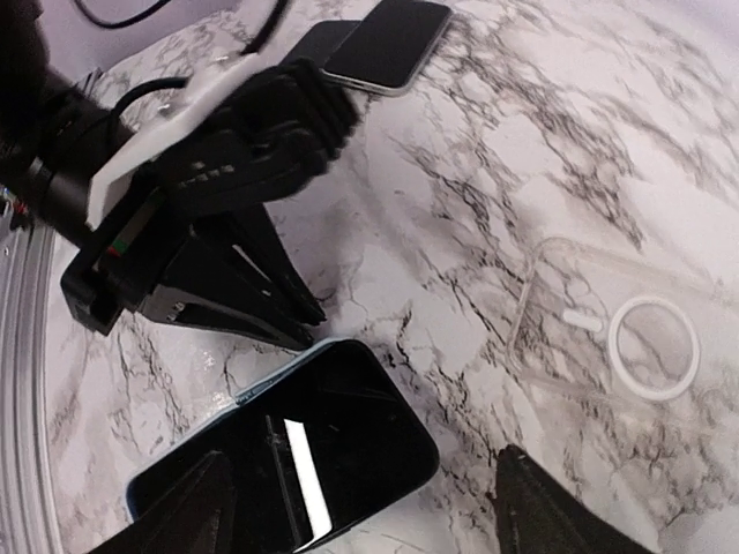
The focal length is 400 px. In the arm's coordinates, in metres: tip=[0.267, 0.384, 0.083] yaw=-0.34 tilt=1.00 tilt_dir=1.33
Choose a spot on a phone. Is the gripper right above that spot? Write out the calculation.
Phone: at (381, 58)
Where the gripper would land: (386, 479)
Error right in the image: about 0.012 m
Error up in the image: about 0.285 m
Image right, in the arm's axes = (cos(yaw), sin(yaw)) = (cos(-0.34), sin(-0.34)) = (0.943, -0.333)
Image up, in the arm's axes = (-sin(yaw), cos(yaw)) = (0.333, 0.943)
Move = error right * image right + error up * image up = 0.012 * (0.943, -0.333) + 0.285 * (0.333, 0.943) = (0.106, 0.265) m
Target = tip + move = (0.267, 0.384) + (0.106, 0.265) = (0.373, 0.649) m
Distance to move = sqrt(0.106^2 + 0.265^2) = 0.285 m
Lined up (within 0.02 m)? 0.285 >= 0.02, so no
